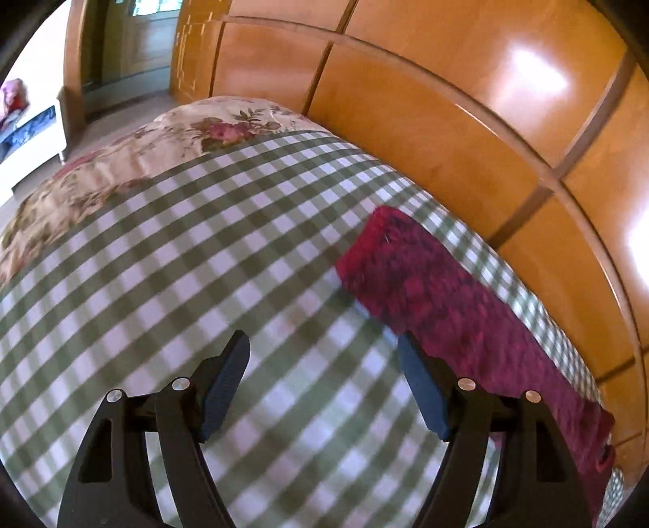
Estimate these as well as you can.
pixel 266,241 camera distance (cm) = 15.5
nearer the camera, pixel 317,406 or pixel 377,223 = pixel 317,406
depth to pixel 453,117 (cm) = 23.0
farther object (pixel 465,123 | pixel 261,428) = pixel 465,123
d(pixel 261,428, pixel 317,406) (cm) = 3.1
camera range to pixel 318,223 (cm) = 17.9
